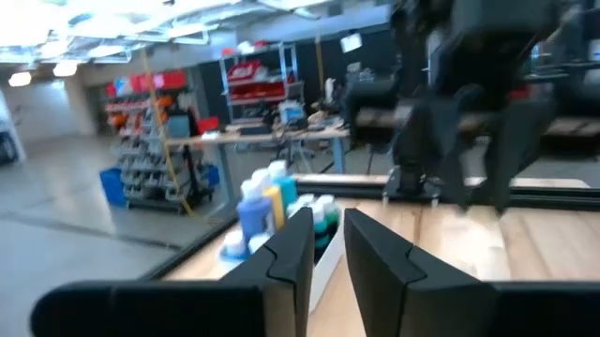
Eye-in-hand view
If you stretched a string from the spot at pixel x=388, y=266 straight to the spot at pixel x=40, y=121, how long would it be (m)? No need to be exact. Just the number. 6.5
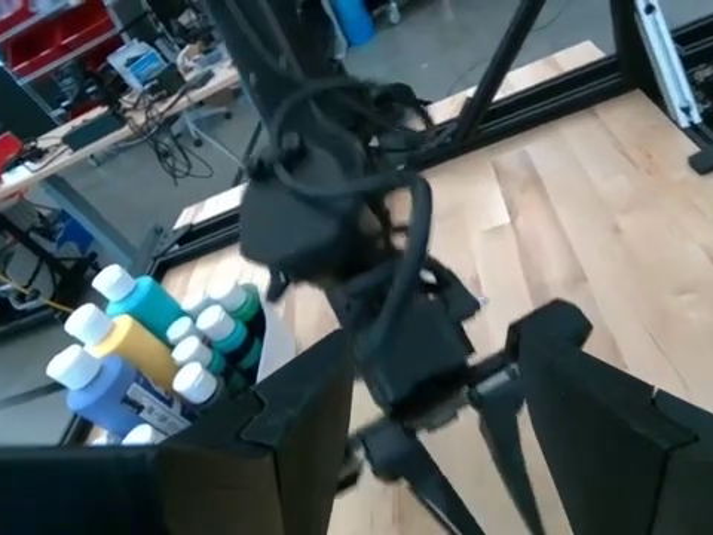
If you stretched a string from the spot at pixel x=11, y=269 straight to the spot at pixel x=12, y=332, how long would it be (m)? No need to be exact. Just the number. 0.5
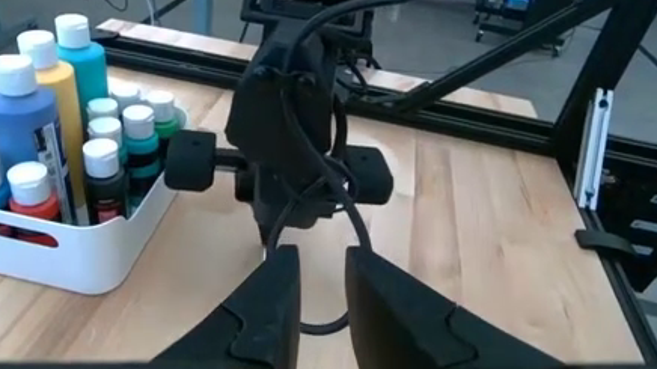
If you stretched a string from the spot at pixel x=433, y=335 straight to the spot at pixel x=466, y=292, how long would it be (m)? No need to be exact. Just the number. 0.4
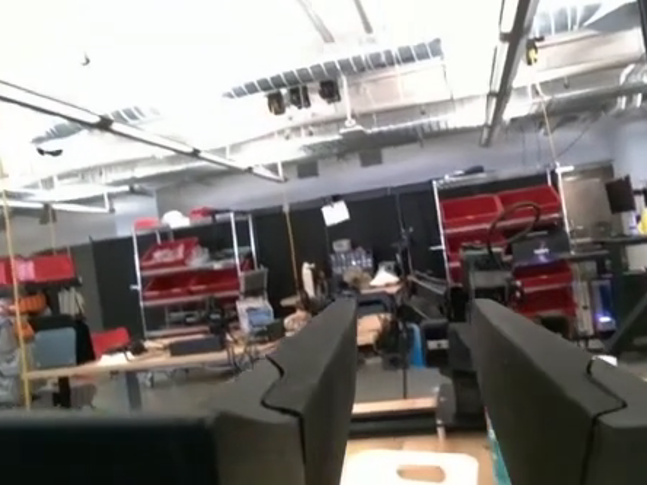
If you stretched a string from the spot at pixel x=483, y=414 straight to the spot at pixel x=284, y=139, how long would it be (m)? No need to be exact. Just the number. 4.7
